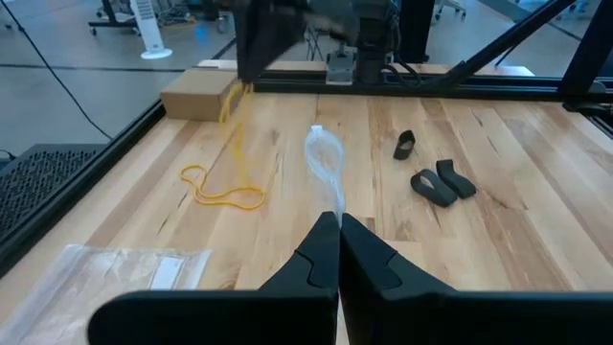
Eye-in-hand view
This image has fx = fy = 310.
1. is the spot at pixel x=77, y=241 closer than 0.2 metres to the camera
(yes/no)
No
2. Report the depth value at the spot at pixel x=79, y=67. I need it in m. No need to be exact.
2.95 metres
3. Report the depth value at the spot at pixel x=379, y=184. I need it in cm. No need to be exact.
39 centimetres
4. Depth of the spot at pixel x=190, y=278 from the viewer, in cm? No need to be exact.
29 centimetres
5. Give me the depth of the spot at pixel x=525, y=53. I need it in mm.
2966 millimetres
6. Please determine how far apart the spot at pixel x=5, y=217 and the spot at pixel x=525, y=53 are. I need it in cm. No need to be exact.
379 centimetres
